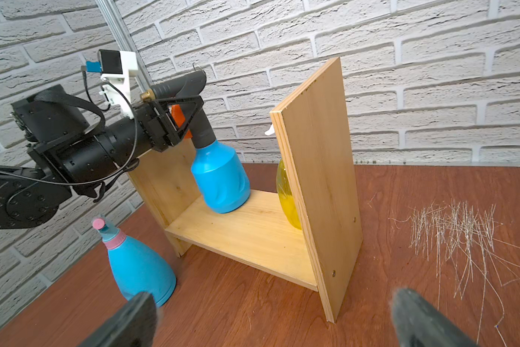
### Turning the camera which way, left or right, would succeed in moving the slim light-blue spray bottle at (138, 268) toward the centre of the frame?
left

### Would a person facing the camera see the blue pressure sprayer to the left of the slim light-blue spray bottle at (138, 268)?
yes

